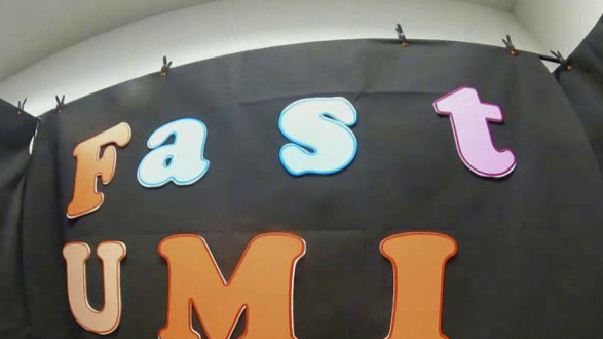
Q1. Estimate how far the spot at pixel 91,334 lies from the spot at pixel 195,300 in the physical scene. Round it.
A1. 16 inches

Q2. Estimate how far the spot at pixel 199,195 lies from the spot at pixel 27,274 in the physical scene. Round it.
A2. 27 inches

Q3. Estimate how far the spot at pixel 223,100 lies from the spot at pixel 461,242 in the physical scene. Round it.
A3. 29 inches

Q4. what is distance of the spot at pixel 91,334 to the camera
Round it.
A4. 28 inches

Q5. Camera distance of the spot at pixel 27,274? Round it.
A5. 29 inches

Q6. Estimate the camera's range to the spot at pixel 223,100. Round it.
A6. 36 inches

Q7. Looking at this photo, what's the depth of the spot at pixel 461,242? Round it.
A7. 26 inches

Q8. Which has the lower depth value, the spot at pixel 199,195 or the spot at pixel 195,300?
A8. The spot at pixel 195,300

